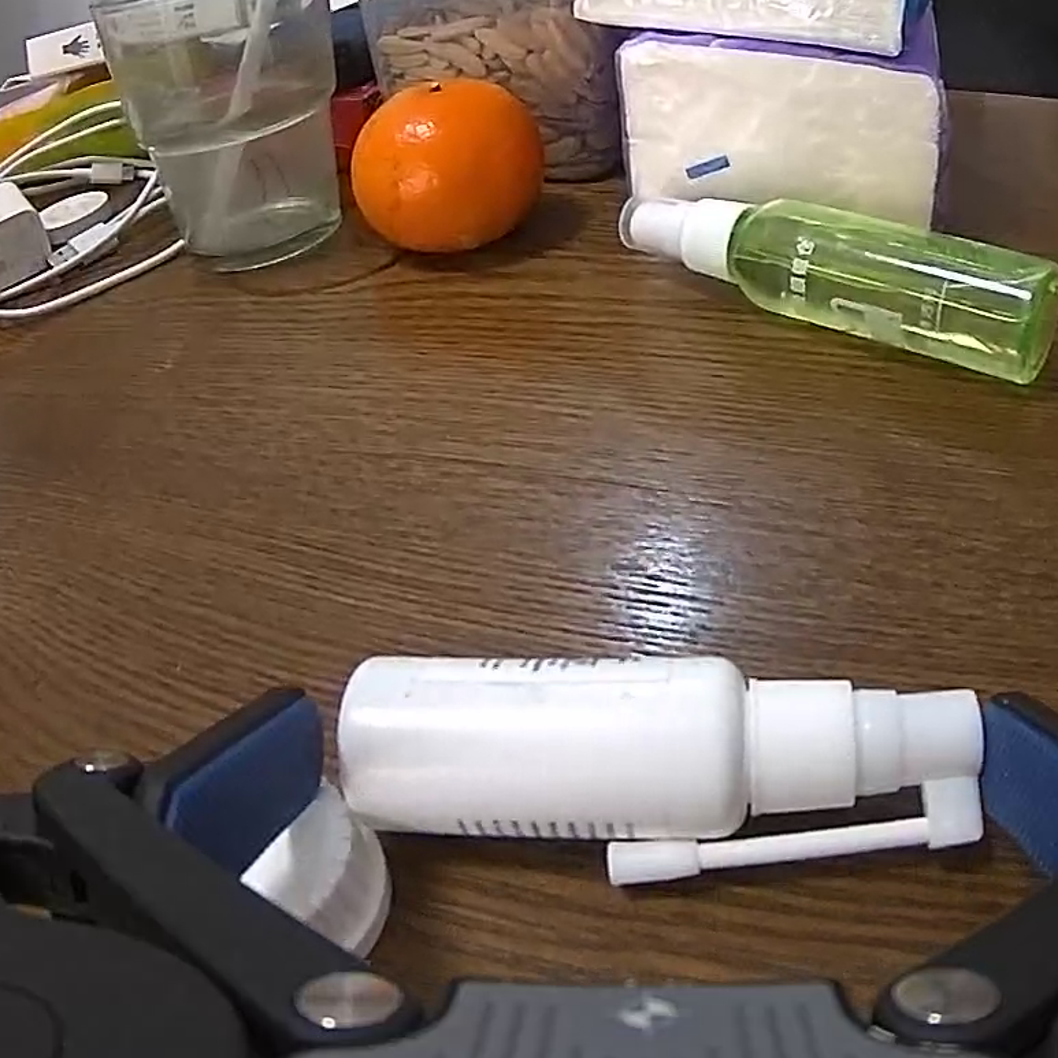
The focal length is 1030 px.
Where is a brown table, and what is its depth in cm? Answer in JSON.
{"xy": [519, 481], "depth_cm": 23.2}
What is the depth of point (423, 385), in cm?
26.9
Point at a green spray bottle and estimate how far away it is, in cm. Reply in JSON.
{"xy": [875, 288], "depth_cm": 25.3}
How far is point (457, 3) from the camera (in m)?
0.343
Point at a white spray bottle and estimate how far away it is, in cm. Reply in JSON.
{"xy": [575, 747], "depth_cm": 13.2}
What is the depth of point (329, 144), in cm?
34.3
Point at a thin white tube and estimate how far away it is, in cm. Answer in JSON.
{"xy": [768, 854], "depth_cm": 13.8}
